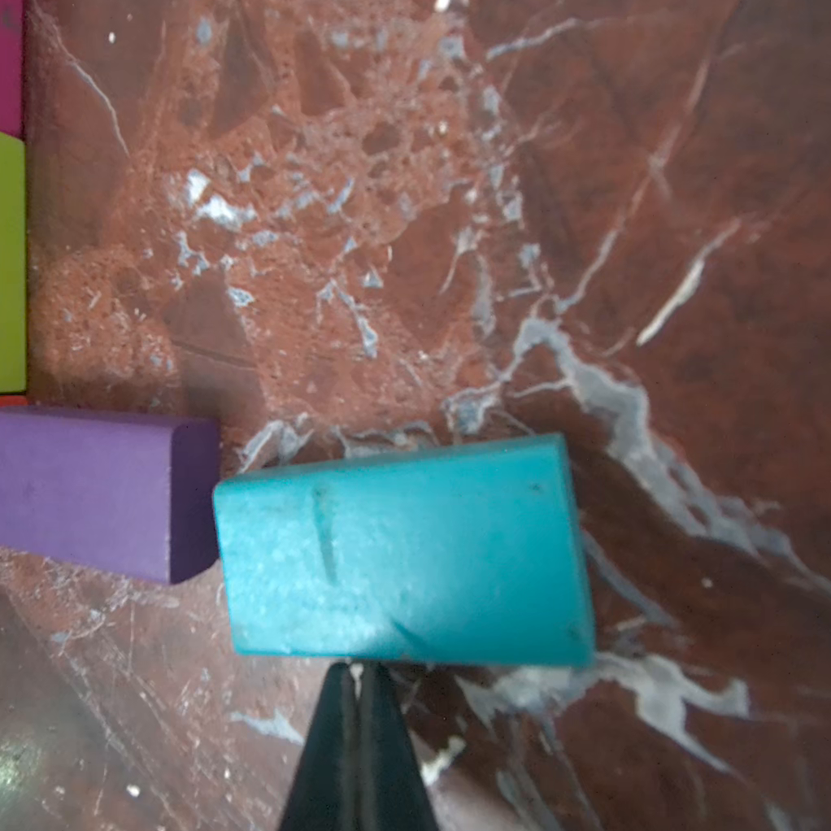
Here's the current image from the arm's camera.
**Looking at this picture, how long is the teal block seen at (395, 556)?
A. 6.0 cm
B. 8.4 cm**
A

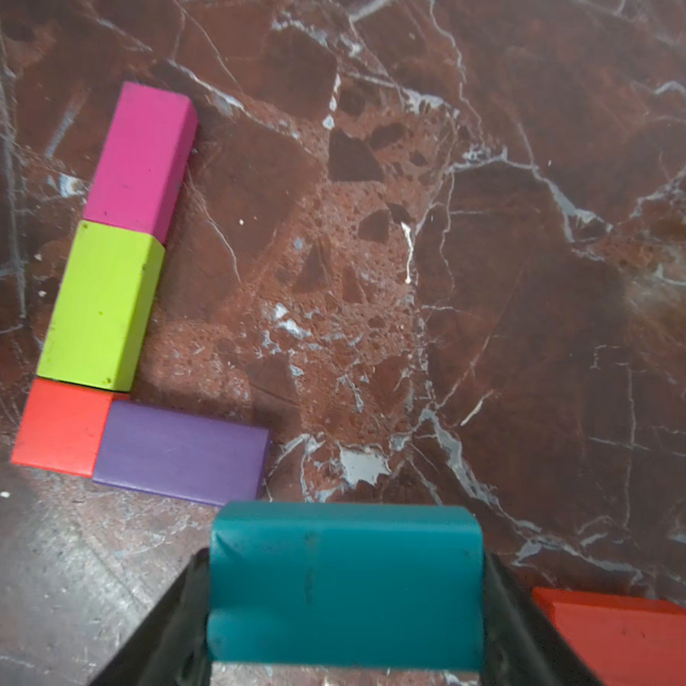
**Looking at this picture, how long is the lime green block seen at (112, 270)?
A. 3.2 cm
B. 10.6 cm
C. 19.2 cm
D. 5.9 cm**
D

